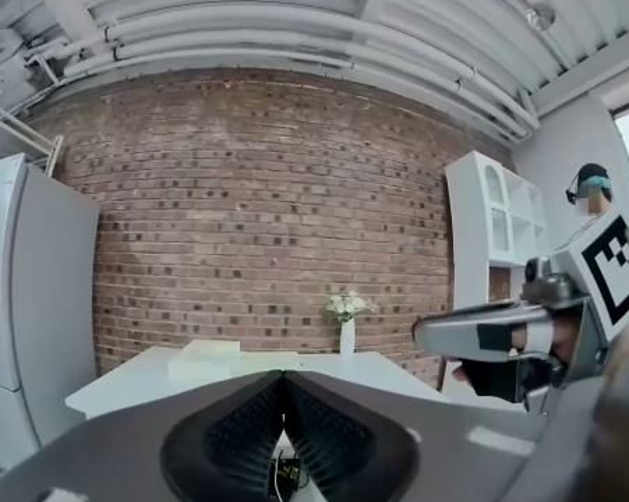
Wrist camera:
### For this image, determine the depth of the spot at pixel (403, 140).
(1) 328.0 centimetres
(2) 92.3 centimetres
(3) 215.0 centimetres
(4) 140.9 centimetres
4

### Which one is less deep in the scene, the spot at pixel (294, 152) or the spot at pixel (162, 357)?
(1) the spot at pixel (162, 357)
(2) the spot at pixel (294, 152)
1

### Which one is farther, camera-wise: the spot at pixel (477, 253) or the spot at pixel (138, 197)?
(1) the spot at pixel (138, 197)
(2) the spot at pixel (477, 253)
2

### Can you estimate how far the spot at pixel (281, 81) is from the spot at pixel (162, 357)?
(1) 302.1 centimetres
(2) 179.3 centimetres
2

